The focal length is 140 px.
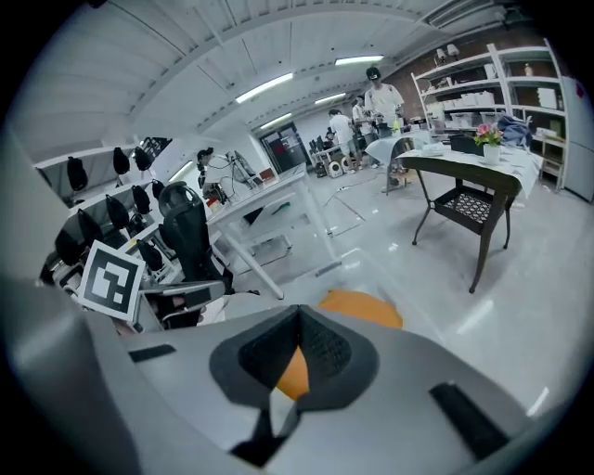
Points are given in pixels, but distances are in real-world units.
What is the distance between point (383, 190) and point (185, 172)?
5.58 meters

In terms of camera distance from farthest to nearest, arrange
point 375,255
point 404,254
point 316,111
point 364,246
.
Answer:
point 316,111, point 364,246, point 375,255, point 404,254

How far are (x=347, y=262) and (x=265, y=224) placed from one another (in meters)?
0.56

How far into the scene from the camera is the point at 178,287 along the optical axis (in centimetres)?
13.8

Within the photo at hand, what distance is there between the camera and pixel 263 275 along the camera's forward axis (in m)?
0.95

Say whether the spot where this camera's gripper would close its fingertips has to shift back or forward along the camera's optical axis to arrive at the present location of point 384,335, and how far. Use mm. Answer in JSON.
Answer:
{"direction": "back", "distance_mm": 49}

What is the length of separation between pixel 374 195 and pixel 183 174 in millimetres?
5515

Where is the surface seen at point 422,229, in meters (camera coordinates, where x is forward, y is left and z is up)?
(0.985, -1.048, 0.065)

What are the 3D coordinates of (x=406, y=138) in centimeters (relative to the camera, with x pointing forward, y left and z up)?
(98.7, -100.4, 94.4)

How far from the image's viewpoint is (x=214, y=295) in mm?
170

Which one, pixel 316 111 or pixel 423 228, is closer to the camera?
pixel 423 228

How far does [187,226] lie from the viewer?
2.174ft

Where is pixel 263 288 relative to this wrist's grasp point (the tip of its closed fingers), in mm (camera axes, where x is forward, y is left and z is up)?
(1184, 361, -441)

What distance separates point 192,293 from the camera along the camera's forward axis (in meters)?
0.14

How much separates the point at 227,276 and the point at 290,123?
562.1 cm

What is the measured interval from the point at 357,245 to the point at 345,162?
311.3 centimetres

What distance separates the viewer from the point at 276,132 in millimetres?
4473

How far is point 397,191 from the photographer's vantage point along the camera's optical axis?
1657 mm

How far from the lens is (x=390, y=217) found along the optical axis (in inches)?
51.70

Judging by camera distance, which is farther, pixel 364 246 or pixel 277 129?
pixel 277 129

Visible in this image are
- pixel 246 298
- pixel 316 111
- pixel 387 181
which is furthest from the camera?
pixel 316 111

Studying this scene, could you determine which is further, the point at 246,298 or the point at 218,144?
the point at 218,144

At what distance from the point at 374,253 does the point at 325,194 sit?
77.85 inches

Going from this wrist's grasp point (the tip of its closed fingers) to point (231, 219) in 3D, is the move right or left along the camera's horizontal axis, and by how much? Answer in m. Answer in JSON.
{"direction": "left", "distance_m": 0.369}

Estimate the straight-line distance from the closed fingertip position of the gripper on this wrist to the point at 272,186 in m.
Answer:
0.57

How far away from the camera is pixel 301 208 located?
84.7 centimetres

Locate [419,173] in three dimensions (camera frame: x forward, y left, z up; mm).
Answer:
(643, -700, 381)
